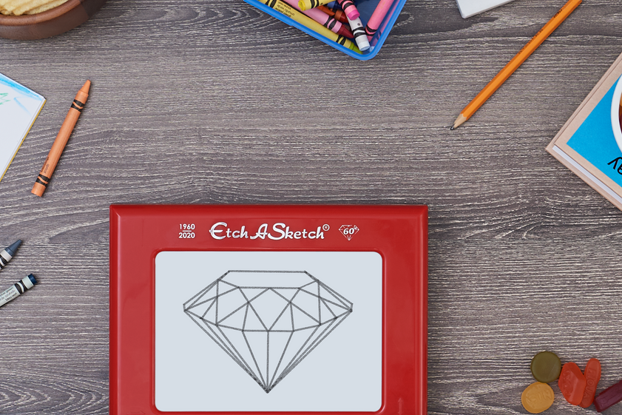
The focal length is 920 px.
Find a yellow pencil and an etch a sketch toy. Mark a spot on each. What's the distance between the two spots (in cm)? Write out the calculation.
Yellow pencil: pixel (523, 55), depth ≈ 69.5 cm
Etch a sketch toy: pixel (265, 330), depth ≈ 67.0 cm
Difference across the image ≈ 28.1 cm
Depth difference = 69.5 - 67.0 = 2.5 cm
Straight-line distance = √(difference across the image² + depth difference²) = √(28.1² + 2.5²) = 28.2 cm
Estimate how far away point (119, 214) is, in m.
0.672
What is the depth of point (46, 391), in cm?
69.0
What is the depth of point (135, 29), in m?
0.702
